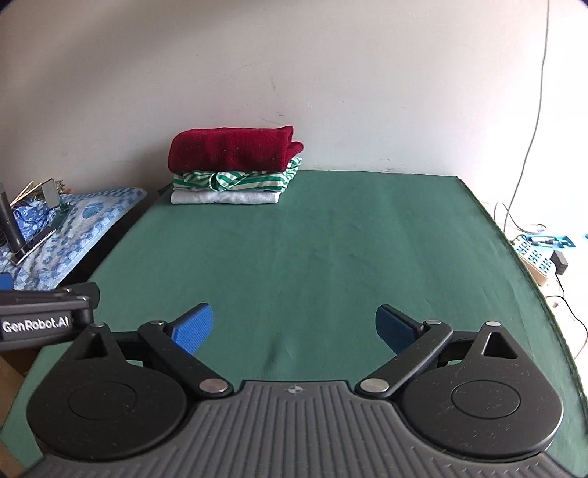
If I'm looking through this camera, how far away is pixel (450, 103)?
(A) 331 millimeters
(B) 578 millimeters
B

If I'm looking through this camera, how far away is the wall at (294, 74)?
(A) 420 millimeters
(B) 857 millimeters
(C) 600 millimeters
C

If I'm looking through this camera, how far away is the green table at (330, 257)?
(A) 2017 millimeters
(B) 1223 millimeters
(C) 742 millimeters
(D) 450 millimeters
D

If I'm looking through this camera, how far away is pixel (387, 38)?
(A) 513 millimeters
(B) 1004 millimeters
A

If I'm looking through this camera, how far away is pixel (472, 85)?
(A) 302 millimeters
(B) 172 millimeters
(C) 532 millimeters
C

